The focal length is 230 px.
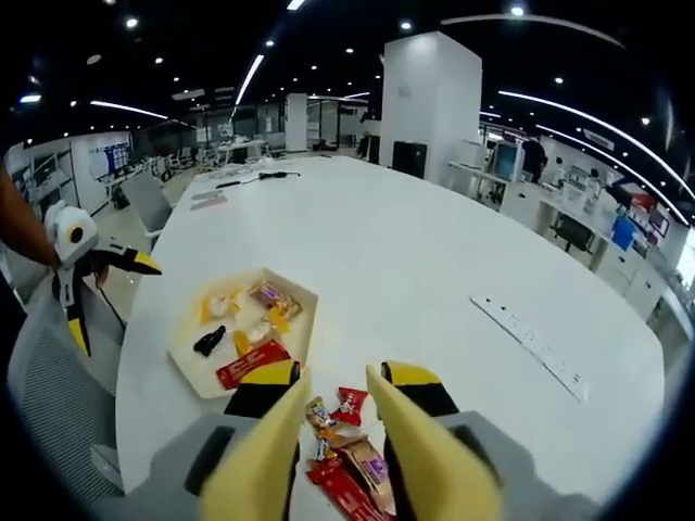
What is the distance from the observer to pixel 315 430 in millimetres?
182

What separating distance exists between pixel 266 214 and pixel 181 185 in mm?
4891

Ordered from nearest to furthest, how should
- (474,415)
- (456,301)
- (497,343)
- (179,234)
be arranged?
(474,415), (497,343), (456,301), (179,234)

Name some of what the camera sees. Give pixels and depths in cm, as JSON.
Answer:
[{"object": "long white strip", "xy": [531, 345], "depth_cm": 25.3}]

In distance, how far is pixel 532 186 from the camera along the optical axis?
148.0cm

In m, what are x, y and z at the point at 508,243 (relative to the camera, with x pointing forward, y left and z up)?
(0.544, -0.483, 0.058)

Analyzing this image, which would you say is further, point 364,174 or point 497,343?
point 364,174

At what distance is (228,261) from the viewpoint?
1.390 ft

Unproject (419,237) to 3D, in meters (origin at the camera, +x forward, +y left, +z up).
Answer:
(0.536, -0.185, 0.064)

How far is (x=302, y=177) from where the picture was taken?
3.386ft

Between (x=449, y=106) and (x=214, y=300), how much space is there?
10.147ft

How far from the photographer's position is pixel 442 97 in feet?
6.666

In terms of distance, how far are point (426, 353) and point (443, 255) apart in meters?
0.269

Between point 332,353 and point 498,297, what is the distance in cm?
31.6

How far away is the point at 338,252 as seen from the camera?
465 mm

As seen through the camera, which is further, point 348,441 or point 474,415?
point 348,441

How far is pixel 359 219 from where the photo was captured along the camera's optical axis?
61.0 cm

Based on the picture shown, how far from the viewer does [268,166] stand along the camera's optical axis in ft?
4.314
